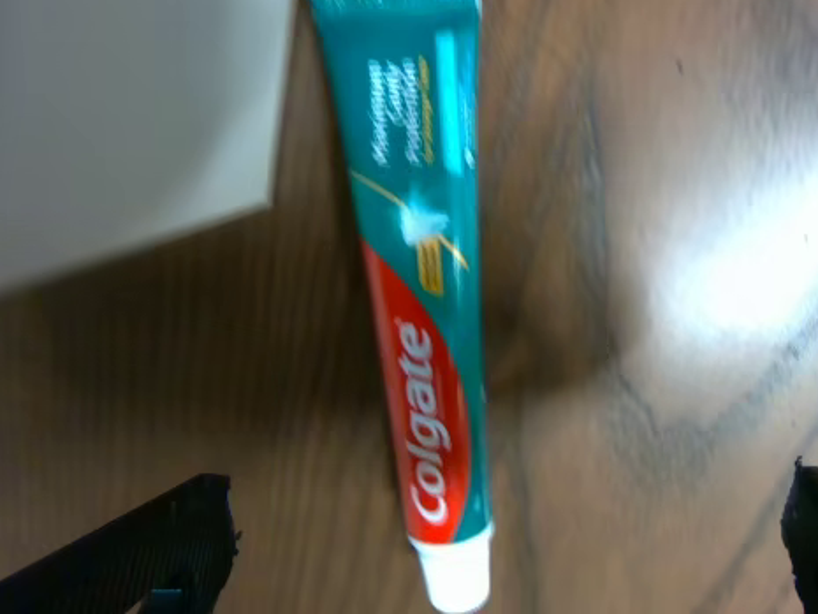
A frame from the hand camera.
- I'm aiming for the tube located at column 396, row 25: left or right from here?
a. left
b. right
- a
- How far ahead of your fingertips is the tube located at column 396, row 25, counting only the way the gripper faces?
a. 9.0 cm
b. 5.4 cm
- b
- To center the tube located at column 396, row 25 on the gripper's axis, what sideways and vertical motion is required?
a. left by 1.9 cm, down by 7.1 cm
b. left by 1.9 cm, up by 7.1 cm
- b
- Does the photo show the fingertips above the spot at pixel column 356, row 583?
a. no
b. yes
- b
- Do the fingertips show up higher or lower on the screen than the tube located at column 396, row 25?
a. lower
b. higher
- a
